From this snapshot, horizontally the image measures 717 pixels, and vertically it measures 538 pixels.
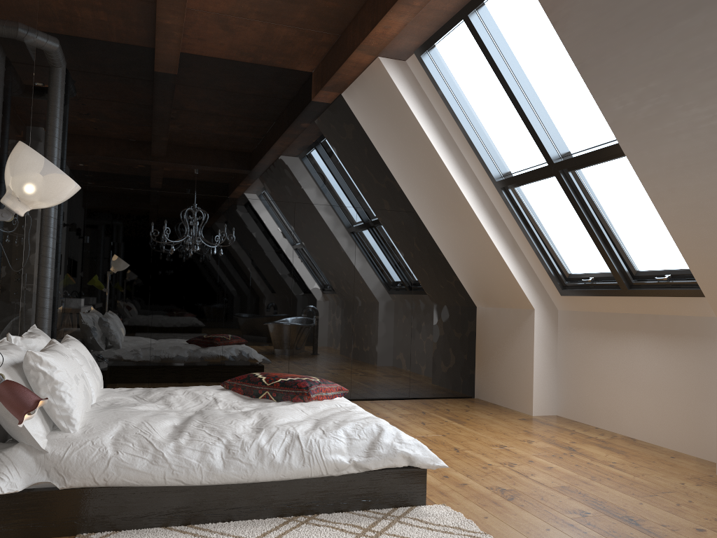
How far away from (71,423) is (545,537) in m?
2.18

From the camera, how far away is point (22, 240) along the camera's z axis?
182 inches

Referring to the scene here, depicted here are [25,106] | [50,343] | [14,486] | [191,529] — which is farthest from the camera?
[25,106]

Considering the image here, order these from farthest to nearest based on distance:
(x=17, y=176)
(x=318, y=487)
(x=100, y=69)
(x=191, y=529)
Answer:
(x=100, y=69), (x=318, y=487), (x=191, y=529), (x=17, y=176)

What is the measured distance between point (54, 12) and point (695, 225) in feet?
16.9

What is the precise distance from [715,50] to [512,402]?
399 centimetres

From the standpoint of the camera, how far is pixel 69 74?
566 centimetres

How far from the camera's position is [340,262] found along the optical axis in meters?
6.43

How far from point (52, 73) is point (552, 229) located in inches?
179

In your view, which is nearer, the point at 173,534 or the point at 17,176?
the point at 17,176

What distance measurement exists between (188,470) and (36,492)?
61 cm

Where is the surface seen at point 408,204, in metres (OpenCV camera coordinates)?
(0.54, -0.69, 6.70)

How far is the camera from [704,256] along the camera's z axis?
3779 mm

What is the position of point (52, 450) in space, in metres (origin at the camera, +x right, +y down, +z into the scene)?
(-1.31, 0.77, 2.66)

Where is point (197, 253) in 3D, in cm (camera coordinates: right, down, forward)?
(-155, -15, 596)

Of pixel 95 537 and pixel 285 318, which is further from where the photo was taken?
pixel 285 318

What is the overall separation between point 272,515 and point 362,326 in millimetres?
3641

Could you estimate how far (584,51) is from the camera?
3598mm

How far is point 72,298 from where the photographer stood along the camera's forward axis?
560cm

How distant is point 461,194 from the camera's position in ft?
18.7

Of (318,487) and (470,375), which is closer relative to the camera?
(318,487)

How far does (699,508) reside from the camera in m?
3.27

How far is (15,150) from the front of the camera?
7.28 feet
